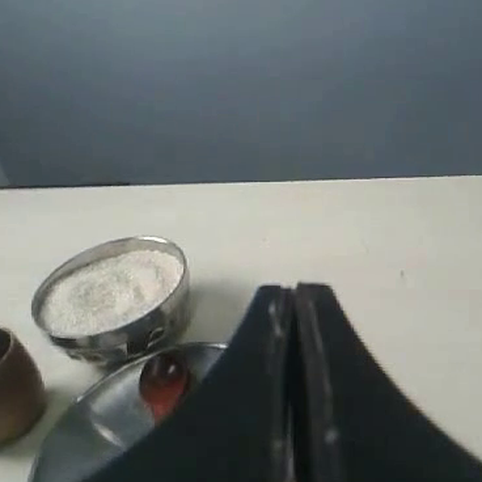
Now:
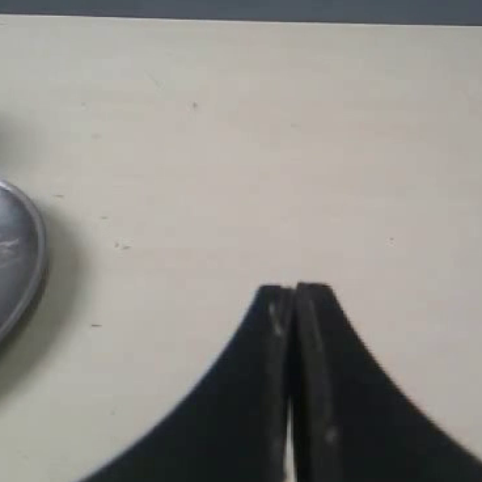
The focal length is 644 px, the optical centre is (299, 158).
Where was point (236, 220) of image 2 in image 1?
[444, 395]
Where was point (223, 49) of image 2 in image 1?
[419, 206]
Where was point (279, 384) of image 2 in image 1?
on the gripper
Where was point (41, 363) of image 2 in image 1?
out of view
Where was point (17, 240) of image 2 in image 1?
hidden
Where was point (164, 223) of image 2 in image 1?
hidden
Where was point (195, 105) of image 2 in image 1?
[400, 270]
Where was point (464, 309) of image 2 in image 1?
out of view
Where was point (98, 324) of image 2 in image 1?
out of view
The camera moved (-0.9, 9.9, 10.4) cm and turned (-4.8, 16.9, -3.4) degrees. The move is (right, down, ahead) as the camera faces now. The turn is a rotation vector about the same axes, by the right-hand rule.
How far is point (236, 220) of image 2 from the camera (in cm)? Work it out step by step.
Match in image 1: (444, 395)
Lens distortion: small
With the camera's turn undone = (444, 395) rotated by (4.8, -16.9, 3.4) degrees = (238, 334)
Disparity in y = 334 - 220 = 114 px
Pixels from centre = 334 - 158 = 176 px
Depth = (focal length * move down - pixels from centre * move ahead) / disparity = (644 * 9.9 - 176 * 10.4) / 114 = (6375.6 - 1830.4) / 114 = 4545.2 / 114 = 39.9 cm
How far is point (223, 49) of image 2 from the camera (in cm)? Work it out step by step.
Match in image 1: (419, 206)
Lens distortion: small
With the camera's turn undone = (419, 206) rotated by (4.8, -16.9, 3.4) degrees = (226, 153)
Disparity in y = 153 - 49 = 104 px
Pixels from centre = 153 - 158 = -5 px
Depth = (focal length * move down - pixels from centre * move ahead) / disparity = (644 * 9.9 - (-5) * 10.4) / 104 = (6375.6 - (-52)) / 104 = 6427.6 / 104 = 61.8 cm
